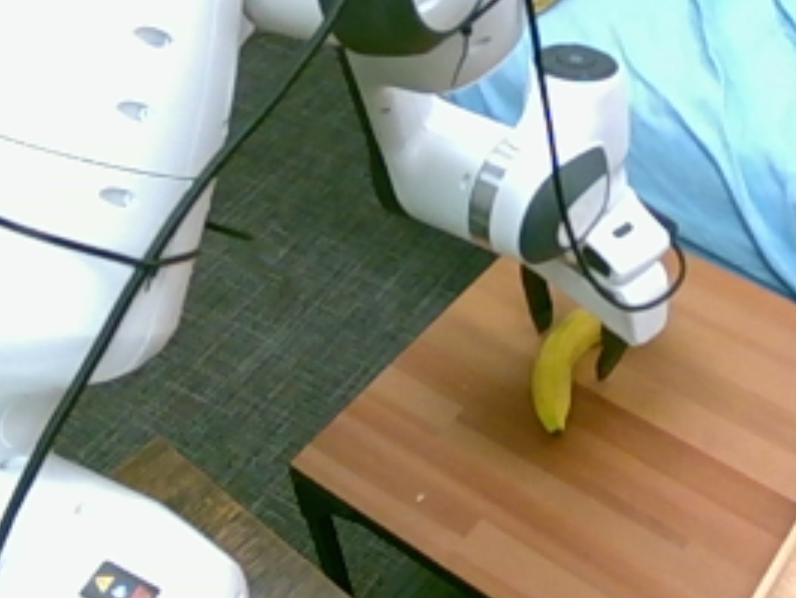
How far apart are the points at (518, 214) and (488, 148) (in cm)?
6.0
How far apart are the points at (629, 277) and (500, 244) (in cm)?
13.9
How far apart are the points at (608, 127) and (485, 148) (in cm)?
10.1
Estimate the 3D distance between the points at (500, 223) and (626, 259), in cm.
14.4
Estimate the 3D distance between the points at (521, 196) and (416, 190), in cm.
8.8
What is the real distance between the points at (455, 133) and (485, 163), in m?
0.040
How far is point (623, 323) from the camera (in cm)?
107.4
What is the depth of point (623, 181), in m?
1.027
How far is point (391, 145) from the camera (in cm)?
89.9
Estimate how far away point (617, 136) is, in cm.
97.1
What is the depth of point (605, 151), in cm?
94.6
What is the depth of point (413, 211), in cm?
95.3
